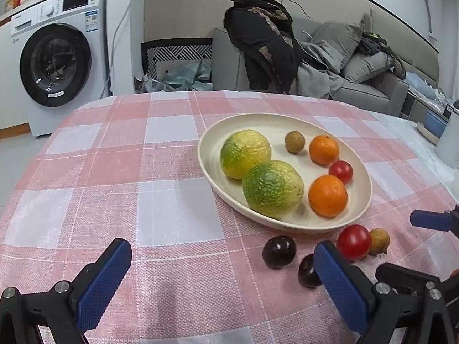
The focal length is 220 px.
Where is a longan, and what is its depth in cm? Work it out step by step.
Pixel: (295, 142)
Endpoints: (295, 130), (295, 154)
Size in the image = 154 - 130 = 24 px
Real size ≈ 2.9 cm
Depth = focal length * real size / size in the image = 220 * 2.9 / 24 = 26.6 cm
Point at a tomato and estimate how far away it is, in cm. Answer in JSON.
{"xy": [340, 171], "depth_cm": 21.2}
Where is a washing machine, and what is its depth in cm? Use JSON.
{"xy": [57, 61], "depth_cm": 95.9}
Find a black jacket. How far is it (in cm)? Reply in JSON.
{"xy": [260, 43], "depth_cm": 76.4}
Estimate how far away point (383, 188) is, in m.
0.24
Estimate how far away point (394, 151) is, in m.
0.32
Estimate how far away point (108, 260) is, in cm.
8.5
